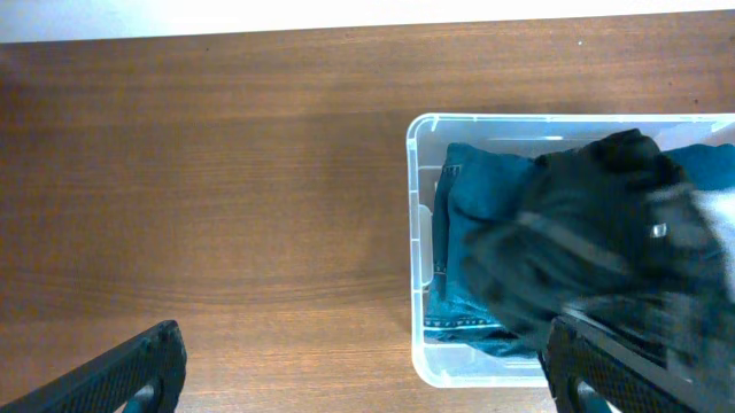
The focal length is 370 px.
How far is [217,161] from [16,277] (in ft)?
1.01

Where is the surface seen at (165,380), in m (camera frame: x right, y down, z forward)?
(-0.048, 0.040, 0.086)

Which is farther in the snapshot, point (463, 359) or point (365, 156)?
point (365, 156)

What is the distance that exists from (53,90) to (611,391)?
75.4 centimetres

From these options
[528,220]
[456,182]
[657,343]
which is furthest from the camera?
[456,182]

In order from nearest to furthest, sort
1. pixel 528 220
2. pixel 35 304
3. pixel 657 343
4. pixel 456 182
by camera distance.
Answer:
1. pixel 657 343
2. pixel 528 220
3. pixel 456 182
4. pixel 35 304

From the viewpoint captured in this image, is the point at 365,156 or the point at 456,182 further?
the point at 365,156

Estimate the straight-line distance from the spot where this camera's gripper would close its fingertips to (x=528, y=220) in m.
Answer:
0.32

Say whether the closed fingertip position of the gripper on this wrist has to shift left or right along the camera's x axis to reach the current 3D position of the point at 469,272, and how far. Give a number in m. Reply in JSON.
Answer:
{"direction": "right", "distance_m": 0.102}

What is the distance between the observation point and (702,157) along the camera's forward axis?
0.40 m

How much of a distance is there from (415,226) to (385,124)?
218mm

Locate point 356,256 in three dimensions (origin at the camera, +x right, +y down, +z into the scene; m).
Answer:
(-0.018, 0.066, 0.506)

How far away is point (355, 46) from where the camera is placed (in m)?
0.58

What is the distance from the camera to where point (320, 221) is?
20.35 inches

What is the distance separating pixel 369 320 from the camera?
488 mm

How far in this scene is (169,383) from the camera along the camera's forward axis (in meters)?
0.09

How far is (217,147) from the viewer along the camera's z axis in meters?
0.54

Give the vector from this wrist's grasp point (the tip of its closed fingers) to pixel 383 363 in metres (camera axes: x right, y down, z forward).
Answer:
(0.018, 0.166, 0.381)

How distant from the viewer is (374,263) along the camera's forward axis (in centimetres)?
50.4

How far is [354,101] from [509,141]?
234mm

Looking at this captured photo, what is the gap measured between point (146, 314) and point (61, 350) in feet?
0.38

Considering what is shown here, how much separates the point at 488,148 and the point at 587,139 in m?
0.12

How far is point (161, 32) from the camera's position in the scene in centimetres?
57.7

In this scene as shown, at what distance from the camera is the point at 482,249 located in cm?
37.7

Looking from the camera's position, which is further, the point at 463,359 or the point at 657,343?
the point at 463,359

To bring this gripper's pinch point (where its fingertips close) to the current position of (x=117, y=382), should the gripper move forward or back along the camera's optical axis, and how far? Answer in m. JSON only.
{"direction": "back", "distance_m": 0.025}

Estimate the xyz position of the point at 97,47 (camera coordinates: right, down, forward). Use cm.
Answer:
(-42.8, -25.1, 57.8)
